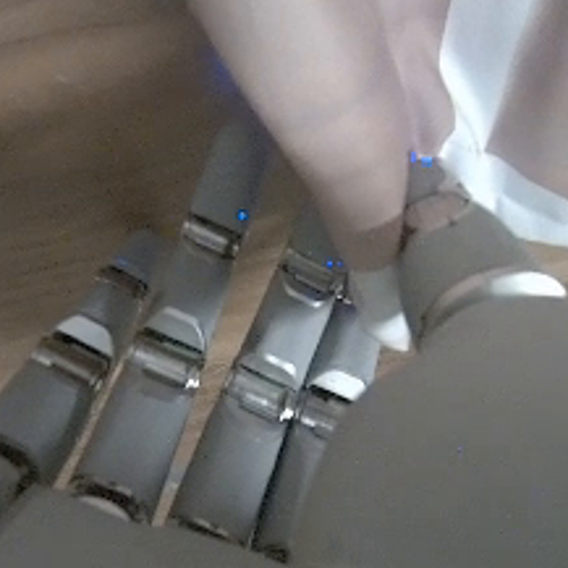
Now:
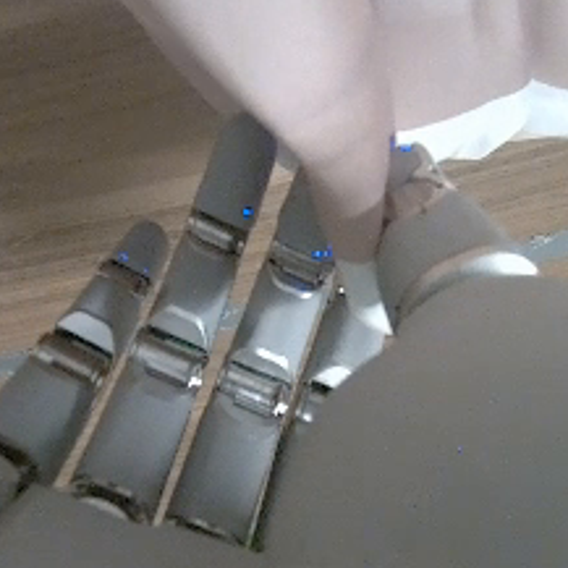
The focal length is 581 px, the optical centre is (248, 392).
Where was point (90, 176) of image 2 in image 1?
hidden
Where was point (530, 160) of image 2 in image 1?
out of view
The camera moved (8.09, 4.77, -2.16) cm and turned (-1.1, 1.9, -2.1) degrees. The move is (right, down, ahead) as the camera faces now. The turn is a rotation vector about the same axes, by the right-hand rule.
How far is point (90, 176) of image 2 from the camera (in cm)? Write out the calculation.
Same point in image 1: hidden, so can't triangulate
Depth by eye ≈ 23.5 cm
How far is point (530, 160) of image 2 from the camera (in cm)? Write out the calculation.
Same point in image 1: out of view, so can't triangulate
Depth by eye ≈ 25.9 cm
